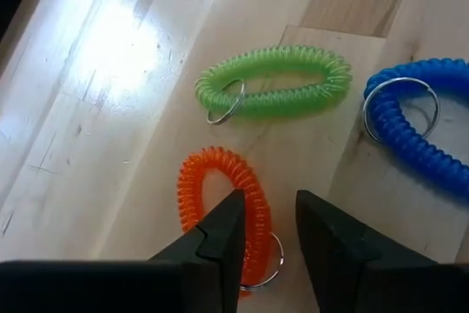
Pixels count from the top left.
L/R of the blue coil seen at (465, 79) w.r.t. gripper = right
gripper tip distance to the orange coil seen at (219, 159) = 3.0 centimetres
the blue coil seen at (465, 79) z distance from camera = 9.3 centimetres
